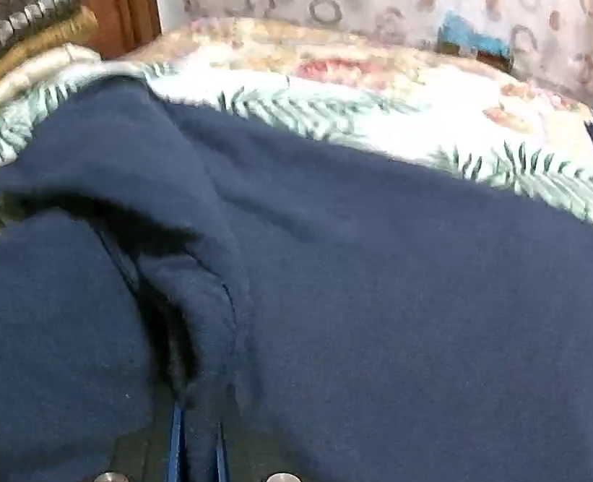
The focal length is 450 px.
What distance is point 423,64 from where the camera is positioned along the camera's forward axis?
4.326ft

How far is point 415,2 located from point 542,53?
0.63 meters

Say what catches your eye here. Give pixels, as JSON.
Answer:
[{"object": "navy garment", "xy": [451, 313]}]

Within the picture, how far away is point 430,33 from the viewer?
1.90 metres

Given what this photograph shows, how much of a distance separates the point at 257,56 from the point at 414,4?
103.8 centimetres

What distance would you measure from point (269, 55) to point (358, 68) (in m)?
0.27

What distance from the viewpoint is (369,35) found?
2.00 m

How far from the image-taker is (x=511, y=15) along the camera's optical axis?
169.7 centimetres

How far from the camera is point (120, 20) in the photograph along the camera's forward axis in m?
1.25

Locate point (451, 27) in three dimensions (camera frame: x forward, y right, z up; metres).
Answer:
(1.801, 0.747, 0.962)

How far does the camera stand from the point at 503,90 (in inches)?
48.92

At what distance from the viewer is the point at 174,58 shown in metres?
1.23

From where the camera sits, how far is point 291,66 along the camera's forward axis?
4.053ft

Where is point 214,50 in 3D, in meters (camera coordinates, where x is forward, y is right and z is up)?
(1.291, -0.226, 0.597)
